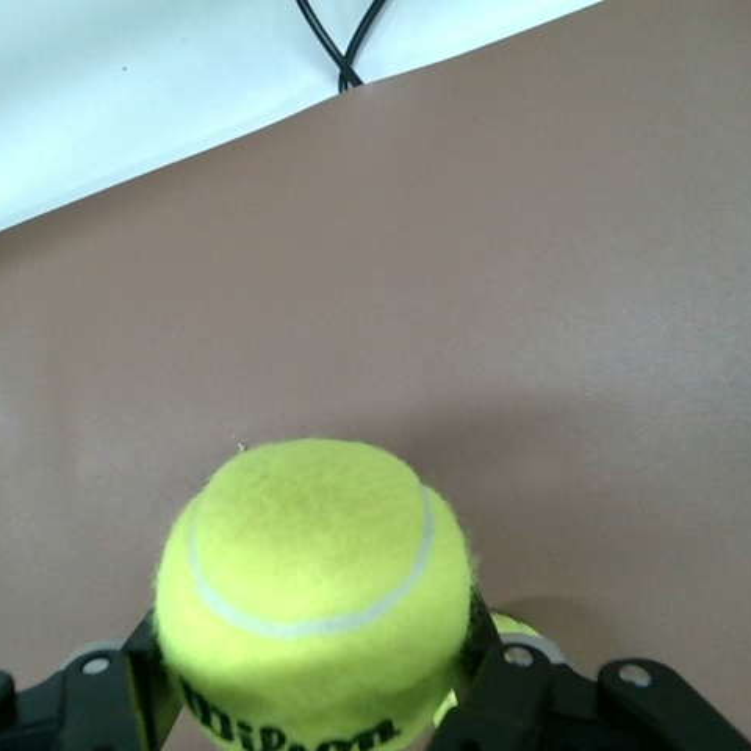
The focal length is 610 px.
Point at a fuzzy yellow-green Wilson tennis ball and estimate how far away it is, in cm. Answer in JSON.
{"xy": [316, 579], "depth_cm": 10.7}
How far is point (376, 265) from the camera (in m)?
0.36
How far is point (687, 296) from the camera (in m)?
0.31
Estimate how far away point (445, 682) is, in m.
0.12
